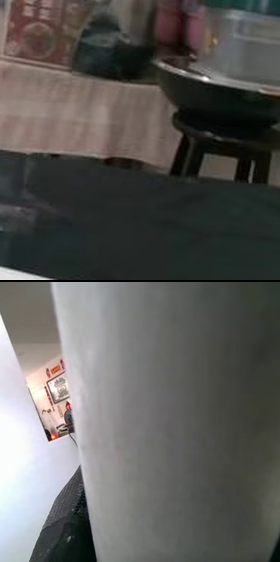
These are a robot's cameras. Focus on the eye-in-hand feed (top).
Between pixel (x=263, y=39) and pixel (x=33, y=90), how much farther out is the latter? Tell me briefly. by 0.3 m
Between pixel (x=224, y=45) and pixel (x=55, y=60), how much farther out is the latter? Tell me briefly. by 0.3 m
Between pixel (x=223, y=23) and pixel (x=68, y=140), how much farther out is the latter? Tell me briefly. by 0.3 m
